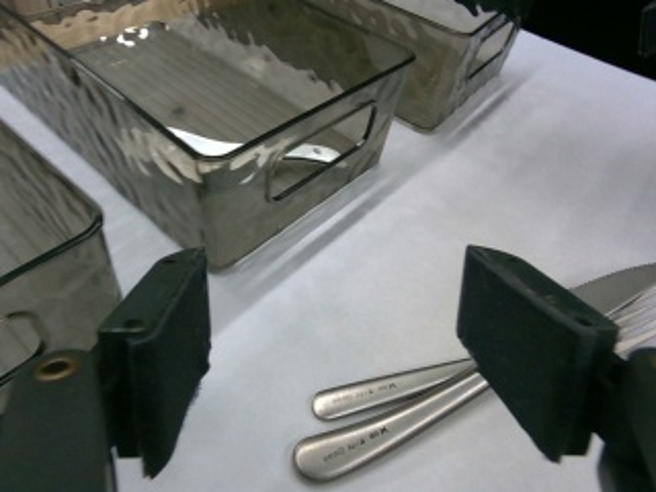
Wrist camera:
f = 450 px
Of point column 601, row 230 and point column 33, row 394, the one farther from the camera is point column 601, row 230.
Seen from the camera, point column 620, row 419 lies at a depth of 65mm.
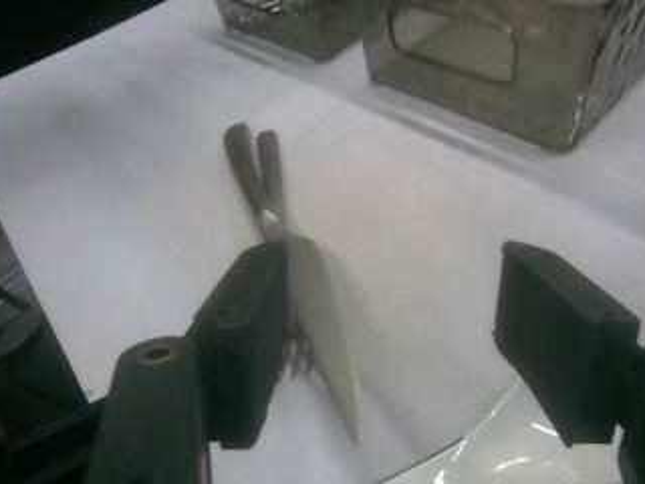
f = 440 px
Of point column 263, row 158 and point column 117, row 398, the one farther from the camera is point column 263, row 158.
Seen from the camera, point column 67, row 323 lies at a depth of 230mm.
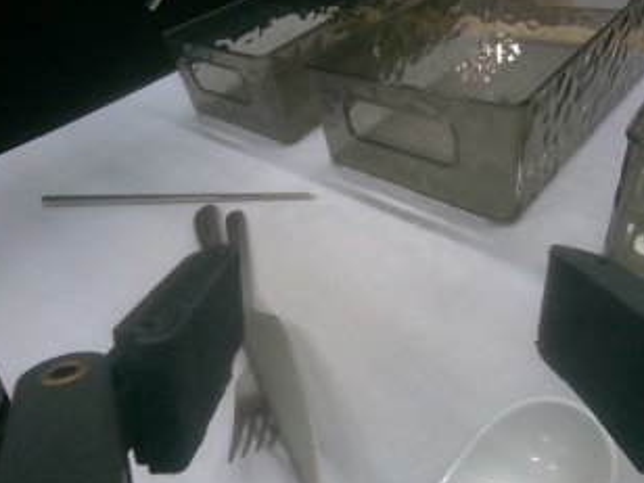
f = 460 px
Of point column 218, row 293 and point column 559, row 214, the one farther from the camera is point column 559, row 214.
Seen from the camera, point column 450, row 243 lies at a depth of 259mm.
